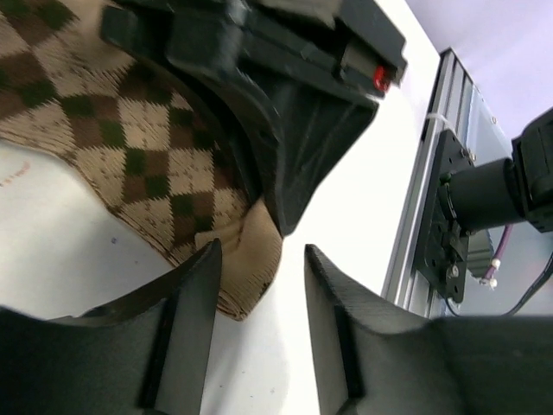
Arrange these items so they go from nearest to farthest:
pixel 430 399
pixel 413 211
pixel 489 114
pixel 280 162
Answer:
pixel 430 399 < pixel 280 162 < pixel 413 211 < pixel 489 114

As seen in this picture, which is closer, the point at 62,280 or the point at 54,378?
the point at 54,378

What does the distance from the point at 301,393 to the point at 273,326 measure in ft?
0.137

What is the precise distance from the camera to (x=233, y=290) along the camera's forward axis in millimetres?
162

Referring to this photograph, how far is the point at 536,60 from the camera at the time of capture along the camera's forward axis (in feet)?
1.566

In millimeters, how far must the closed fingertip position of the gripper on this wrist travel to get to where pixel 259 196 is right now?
33

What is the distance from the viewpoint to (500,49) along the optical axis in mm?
483

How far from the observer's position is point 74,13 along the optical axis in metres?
0.152

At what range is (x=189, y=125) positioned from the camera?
0.176 m

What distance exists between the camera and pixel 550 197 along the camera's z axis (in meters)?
0.257

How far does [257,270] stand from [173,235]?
0.141 ft

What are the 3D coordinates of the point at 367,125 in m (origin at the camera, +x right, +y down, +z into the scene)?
(0.043, -0.039, 0.157)

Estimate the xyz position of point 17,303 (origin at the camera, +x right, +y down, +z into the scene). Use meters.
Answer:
(-0.094, 0.034, 0.121)

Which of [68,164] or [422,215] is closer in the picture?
[68,164]

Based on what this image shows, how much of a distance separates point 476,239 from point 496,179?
11.0 cm

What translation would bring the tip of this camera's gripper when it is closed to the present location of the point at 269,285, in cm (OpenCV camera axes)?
(0.3, 2.0, 1.8)

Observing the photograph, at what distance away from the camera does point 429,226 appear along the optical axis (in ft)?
1.000

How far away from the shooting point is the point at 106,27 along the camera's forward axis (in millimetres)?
101

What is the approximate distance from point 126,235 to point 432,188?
291mm

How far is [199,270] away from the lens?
10.9 centimetres

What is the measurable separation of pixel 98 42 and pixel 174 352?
0.474 feet

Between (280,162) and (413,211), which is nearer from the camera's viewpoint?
(280,162)

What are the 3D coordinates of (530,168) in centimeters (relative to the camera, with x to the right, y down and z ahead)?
(20.7, -3.4, 27.2)

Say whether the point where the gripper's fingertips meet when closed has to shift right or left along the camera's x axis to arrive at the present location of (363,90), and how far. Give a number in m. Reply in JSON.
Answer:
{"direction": "right", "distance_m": 0.040}

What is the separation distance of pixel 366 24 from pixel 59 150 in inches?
5.01

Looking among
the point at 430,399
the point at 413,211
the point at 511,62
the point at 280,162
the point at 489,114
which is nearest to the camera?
the point at 430,399

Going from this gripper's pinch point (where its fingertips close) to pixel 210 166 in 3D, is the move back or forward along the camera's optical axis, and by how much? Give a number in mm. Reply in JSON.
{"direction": "forward", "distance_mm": 28}
